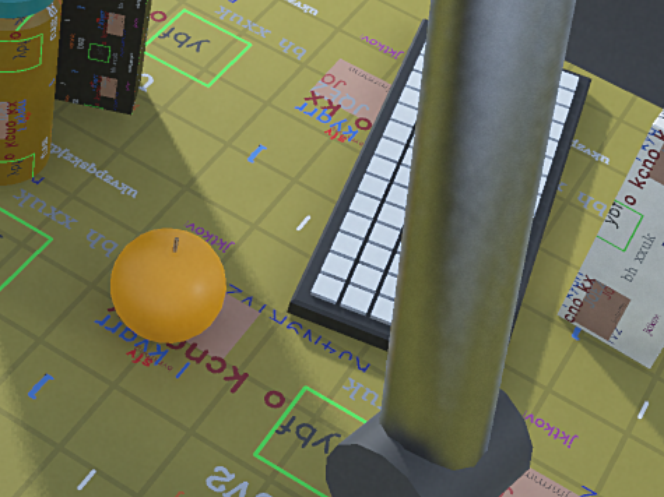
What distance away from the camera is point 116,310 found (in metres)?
0.82

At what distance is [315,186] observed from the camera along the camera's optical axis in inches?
37.26

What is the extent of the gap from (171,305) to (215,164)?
0.558 ft

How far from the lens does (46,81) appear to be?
2.765ft

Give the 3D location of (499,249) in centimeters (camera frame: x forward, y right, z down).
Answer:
(55.3, 6.3, 0.0)

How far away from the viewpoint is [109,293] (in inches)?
33.60

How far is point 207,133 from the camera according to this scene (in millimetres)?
959

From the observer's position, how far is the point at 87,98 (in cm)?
94.8

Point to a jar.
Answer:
(0, 57)

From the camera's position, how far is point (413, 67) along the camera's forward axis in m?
1.02

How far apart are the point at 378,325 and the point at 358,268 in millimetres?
42

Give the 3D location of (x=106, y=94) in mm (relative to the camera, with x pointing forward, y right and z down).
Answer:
(944, -148, -101)

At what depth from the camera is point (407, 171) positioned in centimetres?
94.8

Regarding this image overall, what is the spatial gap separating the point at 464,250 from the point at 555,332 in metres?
0.37
